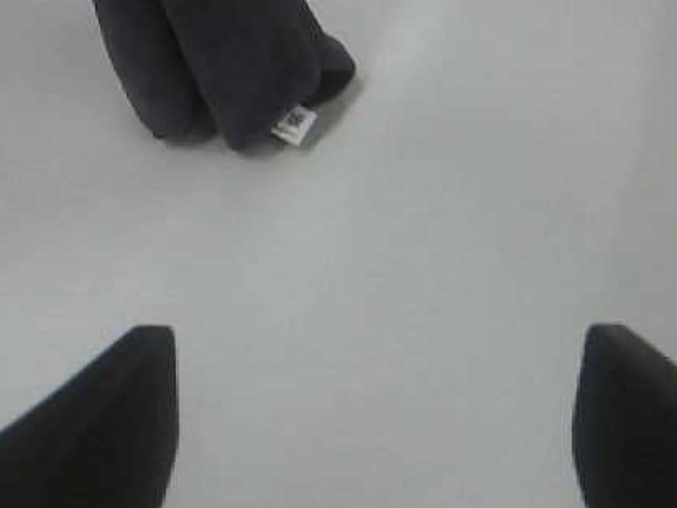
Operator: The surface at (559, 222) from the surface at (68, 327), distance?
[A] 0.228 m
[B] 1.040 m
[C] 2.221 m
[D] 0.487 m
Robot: [A]
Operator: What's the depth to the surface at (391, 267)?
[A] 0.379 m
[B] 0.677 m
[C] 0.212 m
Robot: [A]
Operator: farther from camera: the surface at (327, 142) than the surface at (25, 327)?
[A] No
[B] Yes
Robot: [B]
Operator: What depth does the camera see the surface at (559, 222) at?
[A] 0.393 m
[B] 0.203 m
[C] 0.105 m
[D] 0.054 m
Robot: [A]
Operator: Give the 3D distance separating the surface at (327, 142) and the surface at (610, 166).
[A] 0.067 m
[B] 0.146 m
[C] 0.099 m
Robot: [B]
